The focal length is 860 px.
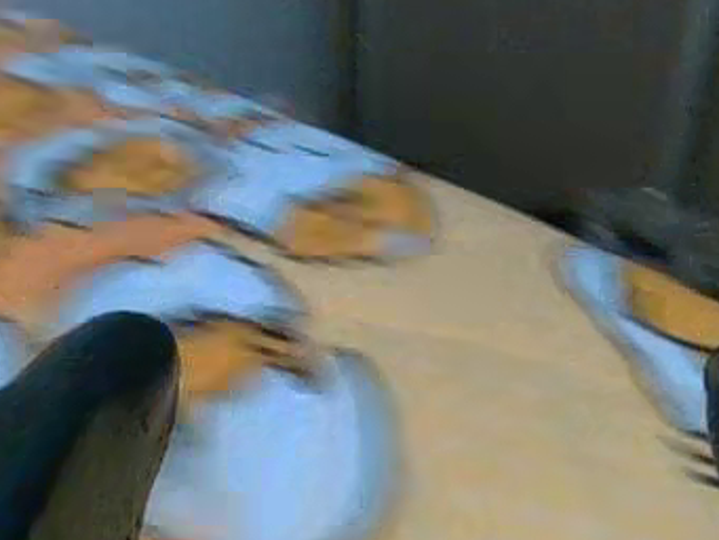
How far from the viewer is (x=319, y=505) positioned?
34.0cm

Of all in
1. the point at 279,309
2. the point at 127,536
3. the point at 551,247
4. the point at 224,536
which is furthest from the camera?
the point at 551,247

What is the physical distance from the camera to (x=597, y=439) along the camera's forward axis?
0.384 meters

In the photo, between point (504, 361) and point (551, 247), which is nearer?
point (504, 361)

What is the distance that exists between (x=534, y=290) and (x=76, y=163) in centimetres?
35.8

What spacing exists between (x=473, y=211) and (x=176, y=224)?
197 millimetres

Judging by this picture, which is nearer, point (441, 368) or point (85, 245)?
point (441, 368)

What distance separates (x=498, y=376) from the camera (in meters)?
0.419

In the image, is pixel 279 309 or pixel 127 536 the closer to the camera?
pixel 127 536

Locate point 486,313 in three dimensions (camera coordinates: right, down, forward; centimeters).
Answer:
(6.9, 2.4, 46.9)

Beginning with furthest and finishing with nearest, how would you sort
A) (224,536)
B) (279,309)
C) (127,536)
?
(279,309) → (224,536) → (127,536)

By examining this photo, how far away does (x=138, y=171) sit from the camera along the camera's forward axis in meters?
0.626

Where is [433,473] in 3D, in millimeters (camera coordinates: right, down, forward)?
(31, 86, 358)

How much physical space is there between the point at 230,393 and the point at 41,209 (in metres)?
0.249

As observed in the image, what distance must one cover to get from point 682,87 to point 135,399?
118.2 cm

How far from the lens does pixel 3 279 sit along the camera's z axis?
486 millimetres

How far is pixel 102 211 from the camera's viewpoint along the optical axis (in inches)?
22.27

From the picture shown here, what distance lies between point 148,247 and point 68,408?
45.5 centimetres

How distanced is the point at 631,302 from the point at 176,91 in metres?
0.496

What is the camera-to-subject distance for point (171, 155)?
657 millimetres

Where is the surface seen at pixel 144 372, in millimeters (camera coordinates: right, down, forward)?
(-23, 11, 92)

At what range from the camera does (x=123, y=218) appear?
55.6cm

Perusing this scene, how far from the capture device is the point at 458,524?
335mm
